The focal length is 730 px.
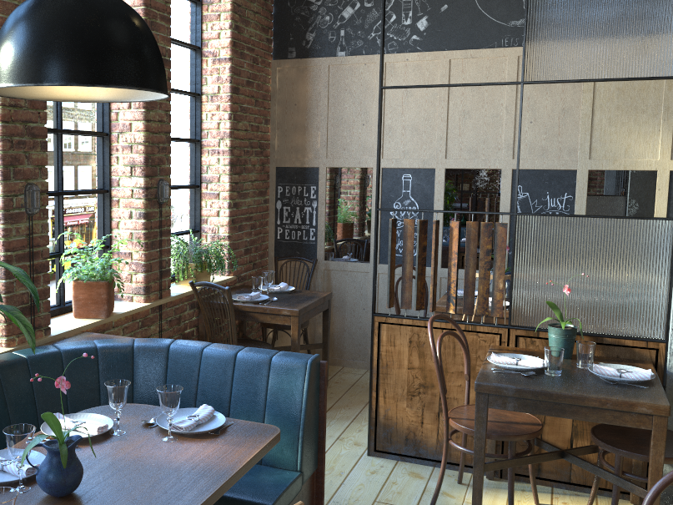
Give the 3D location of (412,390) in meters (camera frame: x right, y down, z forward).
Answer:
(0.42, 0.77, 4.21)

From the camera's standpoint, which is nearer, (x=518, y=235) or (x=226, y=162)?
(x=518, y=235)

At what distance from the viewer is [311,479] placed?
334 centimetres

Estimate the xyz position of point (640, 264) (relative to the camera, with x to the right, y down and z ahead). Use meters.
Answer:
(1.47, 0.06, 3.84)

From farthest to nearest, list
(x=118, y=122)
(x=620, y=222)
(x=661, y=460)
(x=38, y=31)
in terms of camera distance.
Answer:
(x=118, y=122) > (x=620, y=222) > (x=661, y=460) > (x=38, y=31)

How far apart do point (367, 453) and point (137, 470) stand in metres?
2.17

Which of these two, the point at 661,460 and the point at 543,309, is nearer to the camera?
the point at 661,460

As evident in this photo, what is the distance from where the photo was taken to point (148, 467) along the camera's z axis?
2.38 meters

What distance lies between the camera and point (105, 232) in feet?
14.3

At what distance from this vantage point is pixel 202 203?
5515 mm

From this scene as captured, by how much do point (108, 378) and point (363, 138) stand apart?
10.7 ft

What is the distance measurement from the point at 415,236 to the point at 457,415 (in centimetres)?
235

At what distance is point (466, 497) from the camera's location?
385cm

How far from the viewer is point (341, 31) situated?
5.91 m

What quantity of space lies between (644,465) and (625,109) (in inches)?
101

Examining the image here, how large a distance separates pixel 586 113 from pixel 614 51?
174 cm

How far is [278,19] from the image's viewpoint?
6.04 meters

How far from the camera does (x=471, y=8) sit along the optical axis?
18.4 ft

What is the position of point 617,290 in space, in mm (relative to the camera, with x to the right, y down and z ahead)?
(1380, 185, 3883)

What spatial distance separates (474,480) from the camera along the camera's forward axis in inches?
134

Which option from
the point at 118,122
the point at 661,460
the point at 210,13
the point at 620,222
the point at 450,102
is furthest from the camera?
the point at 450,102

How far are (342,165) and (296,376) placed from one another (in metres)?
3.07

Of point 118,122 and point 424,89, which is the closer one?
point 118,122
